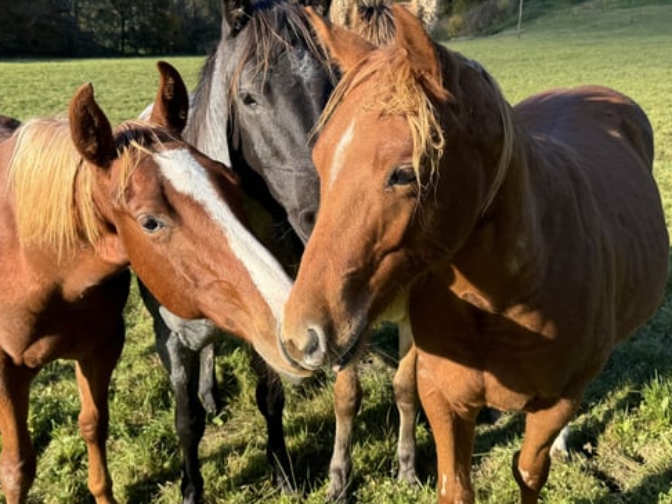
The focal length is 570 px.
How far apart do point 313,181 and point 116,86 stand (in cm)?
2078

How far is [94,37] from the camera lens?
1830 inches

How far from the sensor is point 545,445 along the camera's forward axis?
234 cm

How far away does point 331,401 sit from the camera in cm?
368

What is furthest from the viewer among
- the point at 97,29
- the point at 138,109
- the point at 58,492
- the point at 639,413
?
the point at 97,29

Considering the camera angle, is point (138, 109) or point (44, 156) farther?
point (138, 109)

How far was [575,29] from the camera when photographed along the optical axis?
4966cm

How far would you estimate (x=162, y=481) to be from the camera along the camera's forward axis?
123 inches

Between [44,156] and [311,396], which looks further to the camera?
[311,396]

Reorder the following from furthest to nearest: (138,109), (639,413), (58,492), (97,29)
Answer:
(97,29) → (138,109) → (639,413) → (58,492)

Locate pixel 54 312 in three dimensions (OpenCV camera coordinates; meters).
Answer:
(-1.12, 0.24, 2.18)

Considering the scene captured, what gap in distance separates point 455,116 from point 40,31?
51.6 metres

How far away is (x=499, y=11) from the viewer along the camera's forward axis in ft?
207

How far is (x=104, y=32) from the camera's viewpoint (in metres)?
46.5

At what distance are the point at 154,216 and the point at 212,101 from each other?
3.40ft

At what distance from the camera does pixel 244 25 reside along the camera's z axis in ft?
8.31

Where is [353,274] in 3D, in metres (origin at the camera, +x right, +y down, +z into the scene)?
(0.04, 0.05, 1.37)

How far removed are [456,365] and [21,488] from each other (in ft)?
6.40

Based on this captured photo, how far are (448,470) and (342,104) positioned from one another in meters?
1.63

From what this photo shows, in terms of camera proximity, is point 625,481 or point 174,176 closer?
point 174,176

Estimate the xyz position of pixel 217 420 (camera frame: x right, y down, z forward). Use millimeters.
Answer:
(-762, 1075, 3614)

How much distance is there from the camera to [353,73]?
5.06 ft

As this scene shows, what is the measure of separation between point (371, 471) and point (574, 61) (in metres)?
28.9
